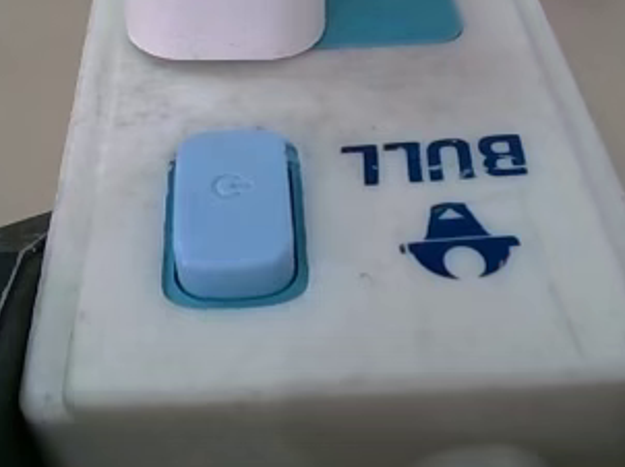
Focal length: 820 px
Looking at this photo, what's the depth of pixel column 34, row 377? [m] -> 0.066
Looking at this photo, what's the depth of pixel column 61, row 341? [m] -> 0.067
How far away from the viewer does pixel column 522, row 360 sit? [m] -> 0.067
